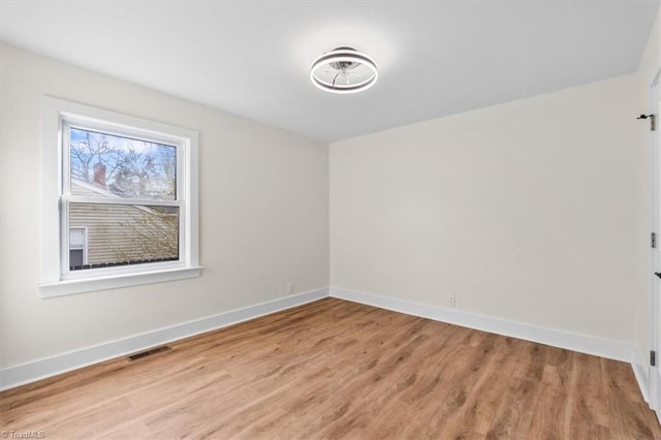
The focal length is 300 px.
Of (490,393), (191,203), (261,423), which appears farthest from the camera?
(191,203)

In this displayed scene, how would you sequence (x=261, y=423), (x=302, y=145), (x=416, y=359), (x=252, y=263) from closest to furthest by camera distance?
(x=261, y=423) → (x=416, y=359) → (x=252, y=263) → (x=302, y=145)

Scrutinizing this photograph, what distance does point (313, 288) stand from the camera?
4707mm

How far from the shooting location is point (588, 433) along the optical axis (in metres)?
1.78

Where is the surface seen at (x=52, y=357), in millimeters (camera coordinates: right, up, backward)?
(-2242, -1111, -2396)

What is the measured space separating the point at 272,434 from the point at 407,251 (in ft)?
9.42

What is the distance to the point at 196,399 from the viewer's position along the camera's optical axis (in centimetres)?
212

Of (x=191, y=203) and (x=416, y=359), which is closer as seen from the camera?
(x=416, y=359)

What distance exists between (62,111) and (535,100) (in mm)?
4426

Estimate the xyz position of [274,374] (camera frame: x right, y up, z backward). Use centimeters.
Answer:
(-47, -128, -246)

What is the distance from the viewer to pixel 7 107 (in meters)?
2.22

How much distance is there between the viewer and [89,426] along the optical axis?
1.83 metres

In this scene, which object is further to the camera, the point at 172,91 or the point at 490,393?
the point at 172,91

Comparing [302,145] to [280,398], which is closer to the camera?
[280,398]

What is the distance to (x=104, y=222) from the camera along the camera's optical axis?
2812 millimetres

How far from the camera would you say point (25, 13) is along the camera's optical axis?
1.90m

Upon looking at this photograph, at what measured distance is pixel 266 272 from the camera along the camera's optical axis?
4.04m

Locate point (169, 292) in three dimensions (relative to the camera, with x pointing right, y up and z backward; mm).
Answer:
(-1684, -763, -3119)

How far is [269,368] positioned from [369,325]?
1428 millimetres

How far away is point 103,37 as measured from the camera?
84.2 inches

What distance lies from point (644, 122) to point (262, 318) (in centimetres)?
419

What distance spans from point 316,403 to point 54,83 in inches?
128

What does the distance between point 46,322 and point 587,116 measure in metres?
5.09
